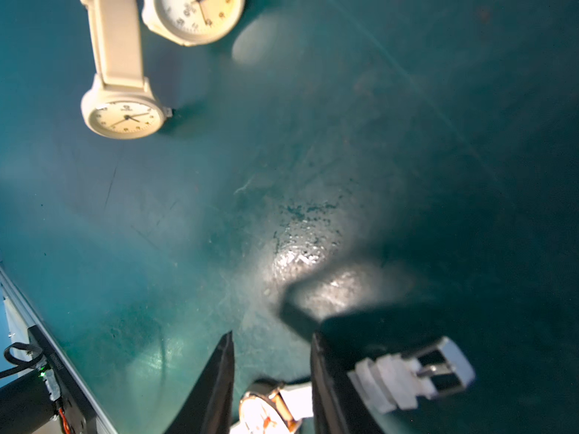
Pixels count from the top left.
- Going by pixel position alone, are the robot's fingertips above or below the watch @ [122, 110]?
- below
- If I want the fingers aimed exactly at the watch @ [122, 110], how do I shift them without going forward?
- left: 2.5 in, up: 3.0 in
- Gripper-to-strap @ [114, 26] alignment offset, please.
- left: 2.3 in, up: 4.1 in
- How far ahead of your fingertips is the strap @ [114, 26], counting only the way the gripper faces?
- 2.0 in
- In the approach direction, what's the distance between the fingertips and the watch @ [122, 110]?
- 1.9 in
